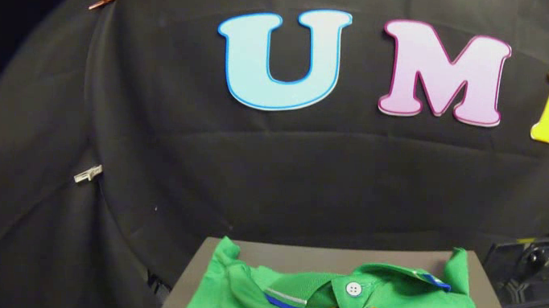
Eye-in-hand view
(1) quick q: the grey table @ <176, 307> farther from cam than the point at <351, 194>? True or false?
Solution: False.
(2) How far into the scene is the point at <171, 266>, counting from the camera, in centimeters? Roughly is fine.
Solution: 96 cm.
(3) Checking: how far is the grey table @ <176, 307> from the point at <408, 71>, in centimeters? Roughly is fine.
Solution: 69 cm.
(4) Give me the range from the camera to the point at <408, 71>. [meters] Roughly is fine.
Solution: 0.57 m.
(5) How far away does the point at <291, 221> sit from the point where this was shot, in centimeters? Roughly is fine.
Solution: 79 cm.
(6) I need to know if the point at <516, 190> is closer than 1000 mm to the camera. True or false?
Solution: True.
